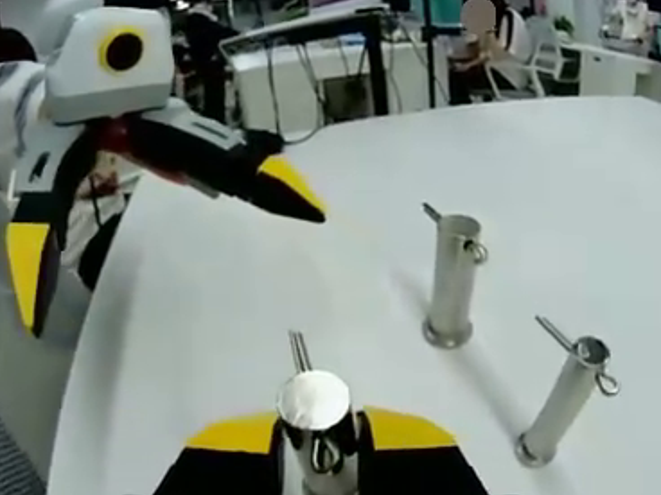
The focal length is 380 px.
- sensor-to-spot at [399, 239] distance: 10.7 inches
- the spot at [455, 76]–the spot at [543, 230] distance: 83.0 inches
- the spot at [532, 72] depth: 72.0 inches
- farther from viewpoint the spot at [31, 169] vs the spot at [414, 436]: The spot at [31, 169]
